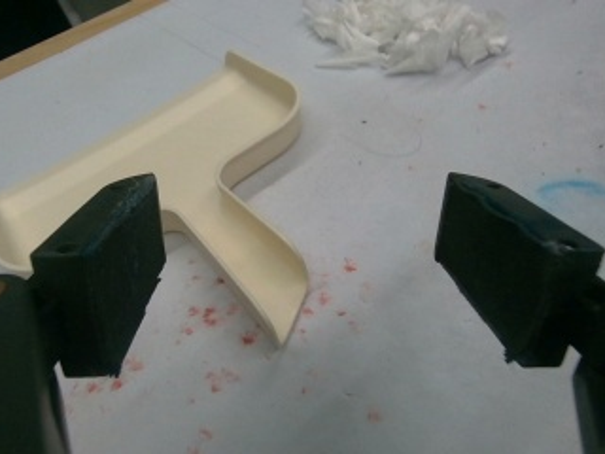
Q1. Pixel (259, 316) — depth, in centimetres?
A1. I'd estimate 16.1 cm.

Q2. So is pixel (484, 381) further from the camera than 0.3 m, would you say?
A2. No.

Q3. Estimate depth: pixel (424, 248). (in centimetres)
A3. It's 17.6 cm away.

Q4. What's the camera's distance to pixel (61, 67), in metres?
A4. 0.331 m from the camera.

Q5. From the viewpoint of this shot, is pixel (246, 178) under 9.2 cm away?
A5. No.

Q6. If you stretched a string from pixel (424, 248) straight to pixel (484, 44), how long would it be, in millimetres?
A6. 160 mm

